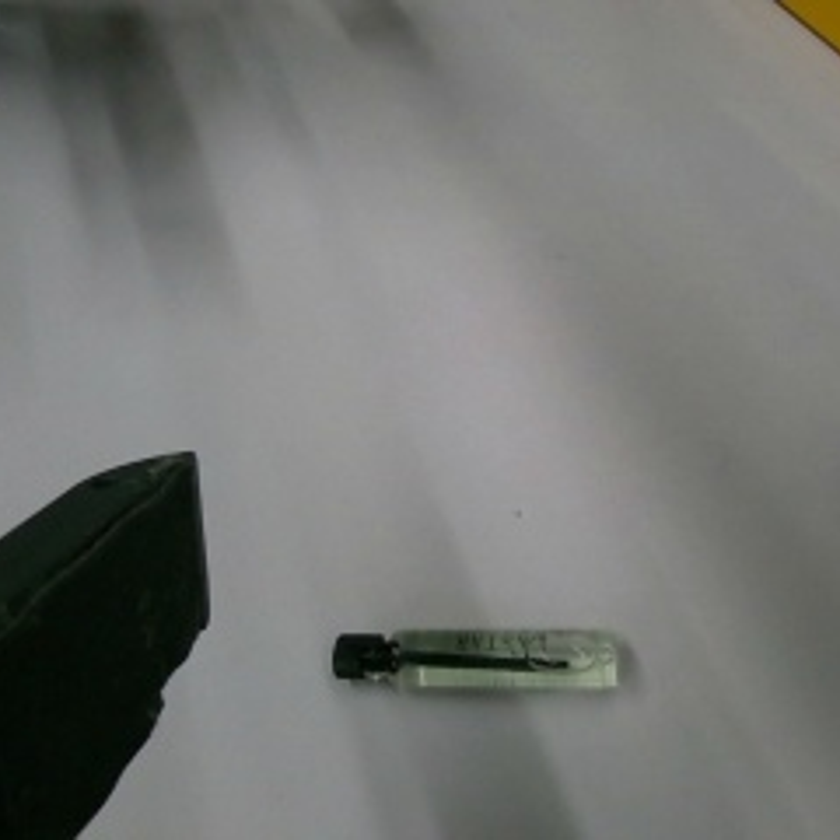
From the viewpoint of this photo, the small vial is 14 centimetres away.
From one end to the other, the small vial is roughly 5 centimetres.
